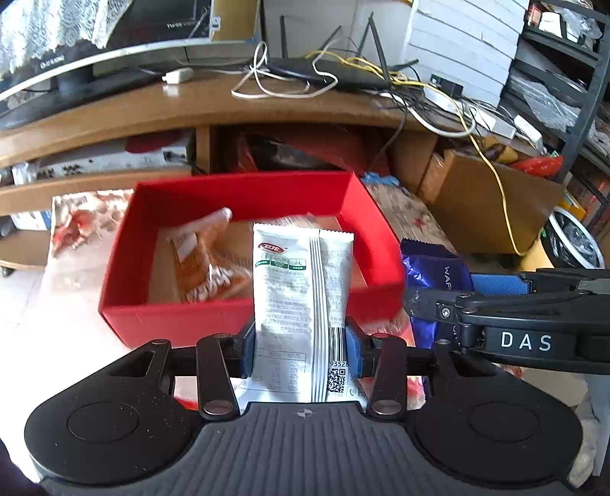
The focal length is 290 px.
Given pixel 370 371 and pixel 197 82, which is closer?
pixel 370 371

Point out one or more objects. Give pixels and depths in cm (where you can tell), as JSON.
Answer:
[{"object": "red box", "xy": [248, 309]}, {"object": "orange wrapped snack", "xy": [206, 263], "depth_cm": 26.6}, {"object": "white snack packet", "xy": [301, 282], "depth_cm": 14.2}]

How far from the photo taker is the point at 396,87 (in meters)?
0.483

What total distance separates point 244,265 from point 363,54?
0.639 meters

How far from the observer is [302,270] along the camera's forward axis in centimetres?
14.7

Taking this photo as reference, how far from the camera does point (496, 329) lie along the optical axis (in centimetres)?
9.5

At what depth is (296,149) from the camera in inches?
18.00

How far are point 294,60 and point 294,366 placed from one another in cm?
58.2

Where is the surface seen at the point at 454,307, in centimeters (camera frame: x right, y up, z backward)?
(7.1, -2.3, -12.0)

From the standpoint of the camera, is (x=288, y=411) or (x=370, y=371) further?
(x=370, y=371)

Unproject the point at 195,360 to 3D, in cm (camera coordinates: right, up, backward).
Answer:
(-3.6, -3.4, -8.6)

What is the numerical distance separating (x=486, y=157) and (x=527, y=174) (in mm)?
135

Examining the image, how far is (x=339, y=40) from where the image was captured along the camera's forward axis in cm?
58.5

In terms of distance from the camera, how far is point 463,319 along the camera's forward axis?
10.9cm

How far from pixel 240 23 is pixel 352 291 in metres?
0.510

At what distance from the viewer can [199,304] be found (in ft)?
0.655

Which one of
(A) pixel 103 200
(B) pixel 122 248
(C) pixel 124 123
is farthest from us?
(A) pixel 103 200

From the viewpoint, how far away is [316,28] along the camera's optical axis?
55.2 cm
